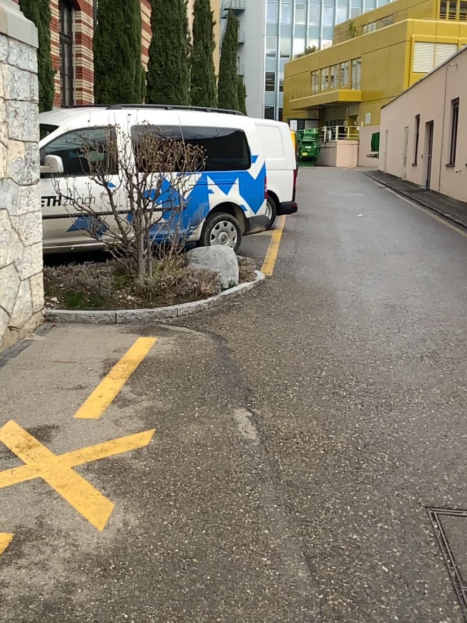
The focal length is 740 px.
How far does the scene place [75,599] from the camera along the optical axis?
2.50 meters

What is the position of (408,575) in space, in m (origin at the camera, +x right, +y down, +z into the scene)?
(0.64, 0.96, 2.74)

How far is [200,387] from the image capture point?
4559 millimetres

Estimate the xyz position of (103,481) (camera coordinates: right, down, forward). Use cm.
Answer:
(-58, 76, 332)

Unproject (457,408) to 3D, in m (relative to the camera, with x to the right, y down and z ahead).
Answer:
(1.31, 0.57, 4.36)

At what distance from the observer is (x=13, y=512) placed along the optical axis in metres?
3.02

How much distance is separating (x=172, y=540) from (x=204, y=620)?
49 cm

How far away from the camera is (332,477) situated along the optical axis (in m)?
3.48

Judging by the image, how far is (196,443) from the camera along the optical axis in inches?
149

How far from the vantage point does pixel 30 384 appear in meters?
4.50

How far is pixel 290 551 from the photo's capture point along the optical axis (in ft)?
9.38

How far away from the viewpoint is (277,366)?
5012mm

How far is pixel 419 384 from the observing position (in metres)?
4.73

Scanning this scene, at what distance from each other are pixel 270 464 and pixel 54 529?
3.66 ft
